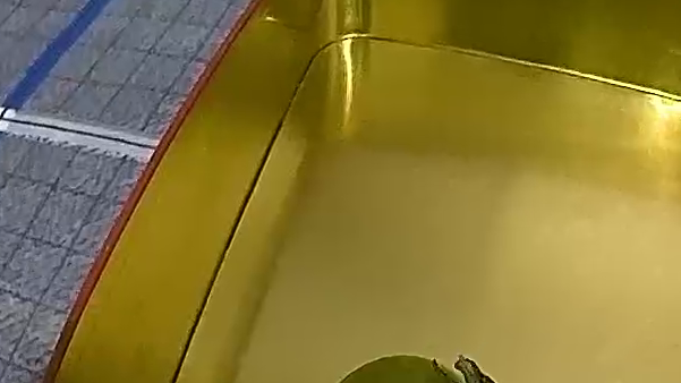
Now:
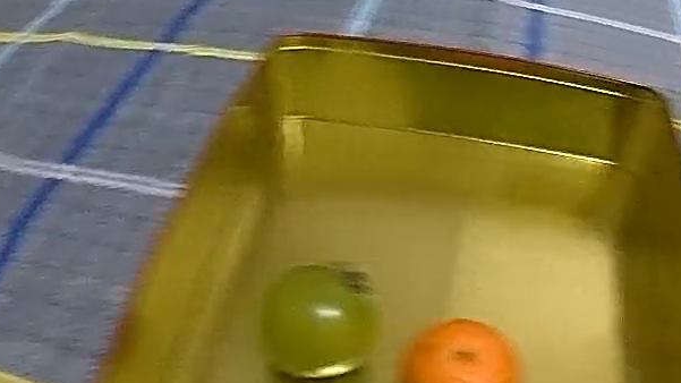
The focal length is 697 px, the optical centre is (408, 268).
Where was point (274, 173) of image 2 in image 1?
[317, 124]
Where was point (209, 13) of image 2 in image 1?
out of view
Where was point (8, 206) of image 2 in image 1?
out of view
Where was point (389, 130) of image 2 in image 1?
[498, 63]
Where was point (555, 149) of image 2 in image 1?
out of view
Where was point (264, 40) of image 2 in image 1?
out of view
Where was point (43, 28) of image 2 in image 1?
out of view
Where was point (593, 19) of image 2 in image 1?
out of view
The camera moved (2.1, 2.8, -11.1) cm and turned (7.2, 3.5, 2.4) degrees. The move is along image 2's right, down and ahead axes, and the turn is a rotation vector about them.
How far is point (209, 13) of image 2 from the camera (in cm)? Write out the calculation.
In image 1: out of view, so can't triangulate
Estimated depth ≈ 39.3 cm
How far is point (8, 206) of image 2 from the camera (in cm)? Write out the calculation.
In image 1: out of view, so can't triangulate
Estimated depth ≈ 27.8 cm
